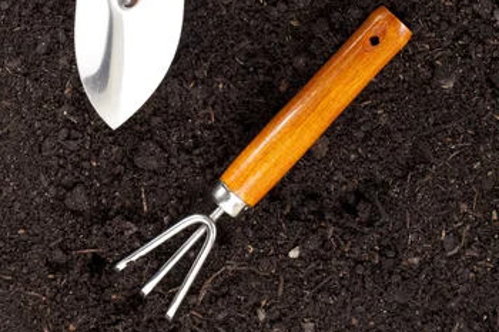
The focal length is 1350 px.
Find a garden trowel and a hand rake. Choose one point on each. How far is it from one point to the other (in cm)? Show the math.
Garden trowel: at (127, 22), depth ≈ 53.9 cm
Hand rake: at (284, 141), depth ≈ 52.8 cm
Offset across the image ≈ 7.8 cm
Depth offset = 53.9 − 52.8 = 1.1 cm
Distance = √(offset across the image² + depth offset²) = √(7.8² + 1.1²) = 7.9 cm
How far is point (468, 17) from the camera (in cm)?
55.6
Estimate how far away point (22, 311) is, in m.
0.560
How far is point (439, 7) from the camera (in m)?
0.556
